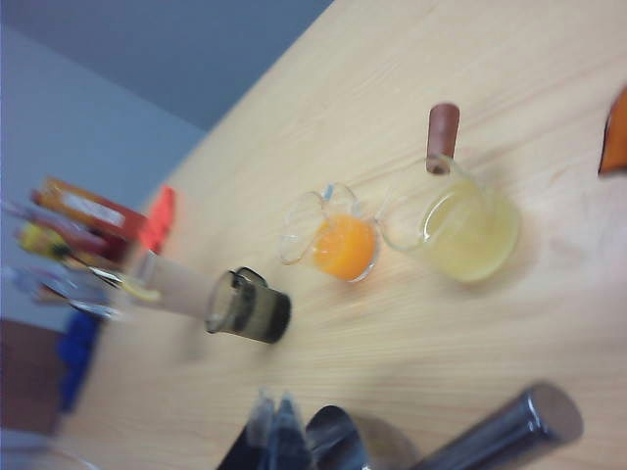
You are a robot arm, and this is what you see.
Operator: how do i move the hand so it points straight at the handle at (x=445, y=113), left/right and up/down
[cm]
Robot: Translate 8.3 cm right and 0.0 cm up.
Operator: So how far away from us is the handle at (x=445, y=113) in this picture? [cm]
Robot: Its depth is about 27.9 cm.
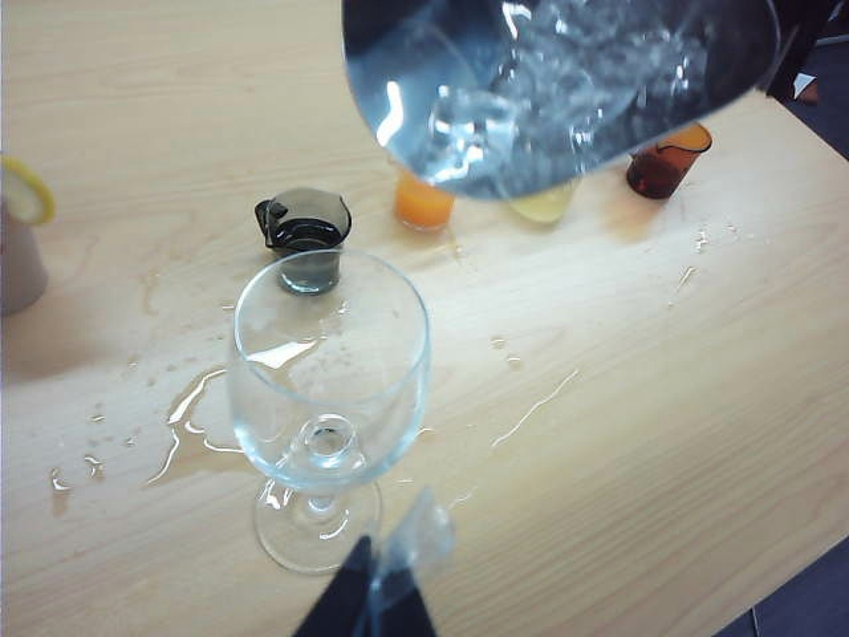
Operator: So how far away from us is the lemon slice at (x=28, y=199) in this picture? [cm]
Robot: Its depth is about 33.7 cm.
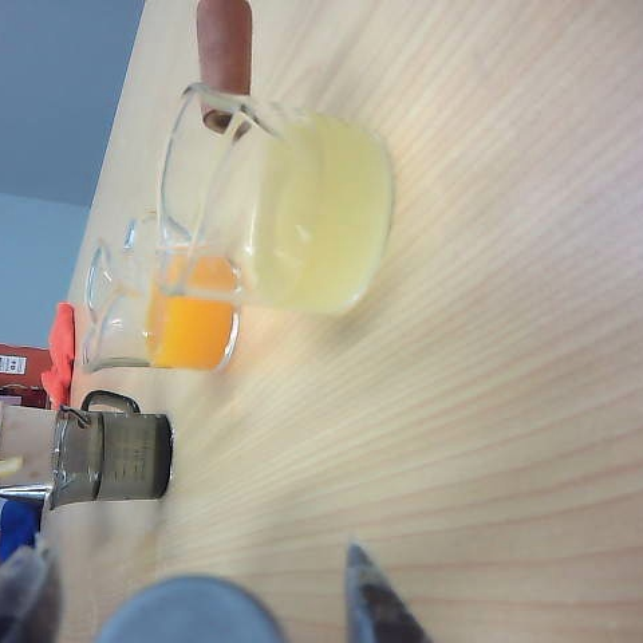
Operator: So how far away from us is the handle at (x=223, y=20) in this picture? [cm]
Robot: Its depth is about 19.6 cm.
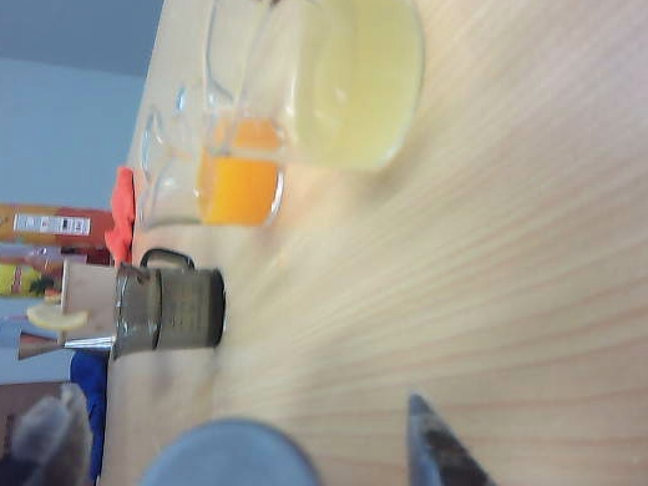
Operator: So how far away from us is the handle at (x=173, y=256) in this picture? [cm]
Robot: Its depth is about 38.6 cm.
